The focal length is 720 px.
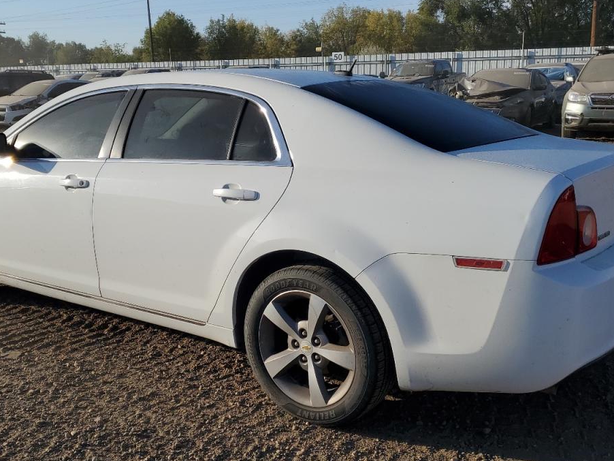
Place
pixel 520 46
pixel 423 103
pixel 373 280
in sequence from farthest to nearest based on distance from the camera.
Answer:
pixel 520 46, pixel 423 103, pixel 373 280

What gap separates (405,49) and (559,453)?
75275mm

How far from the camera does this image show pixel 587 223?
287 centimetres

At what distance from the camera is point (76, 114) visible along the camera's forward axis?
4.21m

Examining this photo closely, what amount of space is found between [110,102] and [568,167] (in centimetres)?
251

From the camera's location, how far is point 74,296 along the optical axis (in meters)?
4.12

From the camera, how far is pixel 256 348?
329 cm

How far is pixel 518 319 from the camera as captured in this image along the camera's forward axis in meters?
2.69

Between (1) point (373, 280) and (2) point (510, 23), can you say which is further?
(2) point (510, 23)

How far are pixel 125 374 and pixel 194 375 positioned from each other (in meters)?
0.36

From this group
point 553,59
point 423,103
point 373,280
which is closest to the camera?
point 373,280

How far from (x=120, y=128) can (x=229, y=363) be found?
55.8 inches

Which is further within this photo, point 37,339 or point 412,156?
point 37,339

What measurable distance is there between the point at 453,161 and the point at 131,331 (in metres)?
2.35

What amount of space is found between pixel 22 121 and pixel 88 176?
3.00 feet

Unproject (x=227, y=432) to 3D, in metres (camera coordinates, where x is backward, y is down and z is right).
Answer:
(-3.15, 0.88, -0.35)

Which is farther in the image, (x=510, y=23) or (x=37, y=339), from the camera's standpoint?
(x=510, y=23)

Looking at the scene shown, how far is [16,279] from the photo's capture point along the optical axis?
4434 millimetres

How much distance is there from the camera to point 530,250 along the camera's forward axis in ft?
8.65

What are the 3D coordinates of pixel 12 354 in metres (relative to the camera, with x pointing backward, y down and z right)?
(-3.97, 0.69, -1.65)

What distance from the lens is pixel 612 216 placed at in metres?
3.14

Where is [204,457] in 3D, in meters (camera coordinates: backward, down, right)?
(-2.94, 0.93, -0.42)

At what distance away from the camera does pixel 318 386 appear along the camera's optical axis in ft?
10.3
